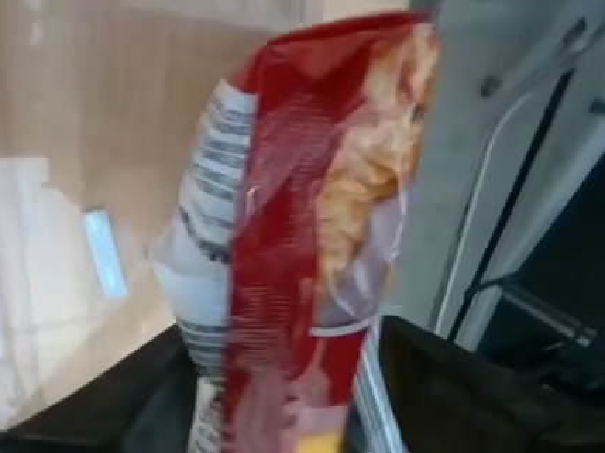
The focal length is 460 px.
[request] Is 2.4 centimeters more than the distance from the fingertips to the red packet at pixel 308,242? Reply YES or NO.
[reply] NO
